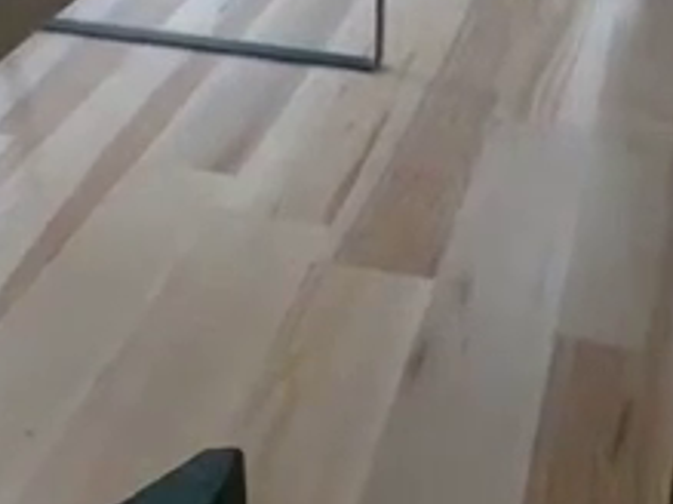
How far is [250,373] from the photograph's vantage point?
316 mm

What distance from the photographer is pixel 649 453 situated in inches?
11.22

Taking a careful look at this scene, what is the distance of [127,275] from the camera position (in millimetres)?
356

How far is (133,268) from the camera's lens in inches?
14.16

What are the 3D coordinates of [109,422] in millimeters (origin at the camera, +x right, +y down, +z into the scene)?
(-68, 51, 299)

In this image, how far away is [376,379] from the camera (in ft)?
1.023

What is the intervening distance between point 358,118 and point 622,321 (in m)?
0.164

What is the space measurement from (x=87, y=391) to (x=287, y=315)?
0.230 feet

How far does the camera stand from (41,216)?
1.271 ft

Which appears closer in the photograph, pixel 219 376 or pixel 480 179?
pixel 219 376

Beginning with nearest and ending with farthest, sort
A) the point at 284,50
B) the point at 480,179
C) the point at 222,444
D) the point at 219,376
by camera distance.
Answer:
1. the point at 222,444
2. the point at 219,376
3. the point at 480,179
4. the point at 284,50

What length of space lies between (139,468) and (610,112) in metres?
0.272

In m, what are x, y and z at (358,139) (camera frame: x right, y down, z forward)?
(0.010, -0.047, 0.430)

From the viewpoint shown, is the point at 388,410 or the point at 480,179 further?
the point at 480,179

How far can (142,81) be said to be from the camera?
477mm

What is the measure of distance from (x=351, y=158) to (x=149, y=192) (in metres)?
0.084

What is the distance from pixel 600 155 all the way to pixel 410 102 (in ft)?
0.298

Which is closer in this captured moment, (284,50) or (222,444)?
(222,444)

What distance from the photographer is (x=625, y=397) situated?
0.994 ft

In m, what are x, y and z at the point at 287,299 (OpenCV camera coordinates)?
(-0.017, 0.017, 0.345)

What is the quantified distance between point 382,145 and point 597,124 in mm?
97

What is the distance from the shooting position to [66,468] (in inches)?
11.22

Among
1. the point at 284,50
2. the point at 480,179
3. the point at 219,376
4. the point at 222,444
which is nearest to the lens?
the point at 222,444
